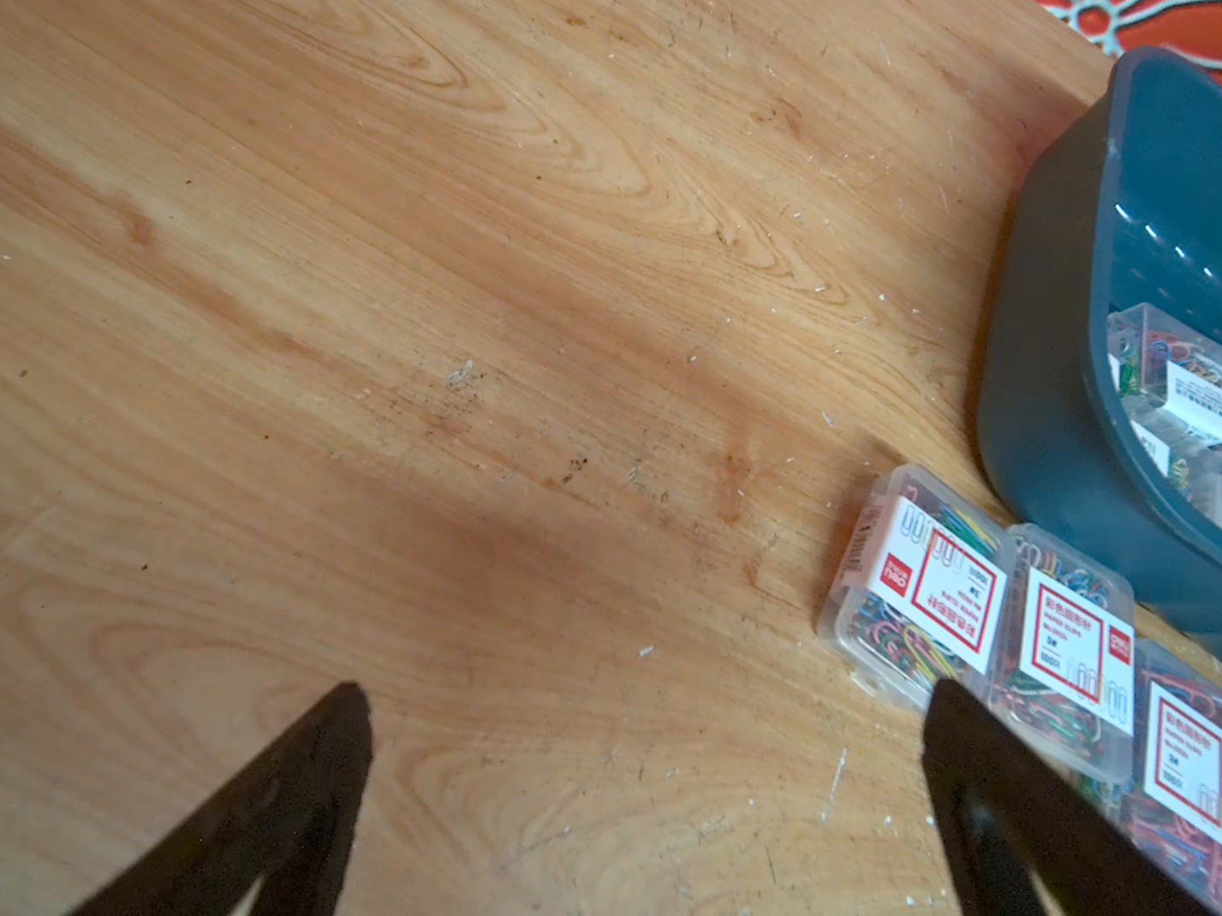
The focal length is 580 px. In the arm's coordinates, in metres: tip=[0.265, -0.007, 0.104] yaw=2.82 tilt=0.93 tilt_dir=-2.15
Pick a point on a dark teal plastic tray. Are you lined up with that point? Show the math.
Dark teal plastic tray: pixel (1181, 207)
Going straight down, the gripper lands at: (553, 689)
Gap right in the picture ≈ 0.336 m
Gap up in the picture ≈ 0.224 m
Picture right, in the arm's axes = (cos(yaw), sin(yaw)) = (cos(2.82), sin(2.82)) = (-0.949, 0.316)
Picture up, in the arm's axes = (-sin(yaw), cos(yaw)) = (-0.316, -0.949)
Move = gap right × picture right + gap up × picture up = 0.336 × (-0.949, 0.316) + 0.224 × (-0.316, -0.949) = (-0.390, -0.106) m
Goal = tip + move = (0.265, -0.007) + (-0.390, -0.106) = (-0.125, -0.113) m
Distance to move = √((-0.390)² + (-0.106)²) = 0.404 m
Lined up (within 0.02 m)? 0.404 ≥ 0.02, so no
